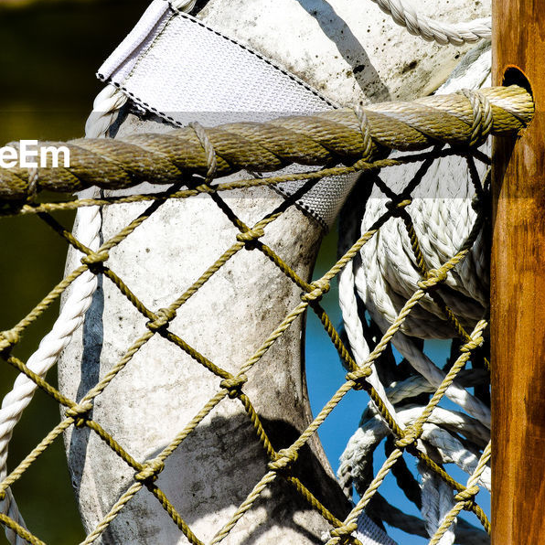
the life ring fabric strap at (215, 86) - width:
4.6 centimetres
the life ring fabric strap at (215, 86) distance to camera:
68.7 centimetres
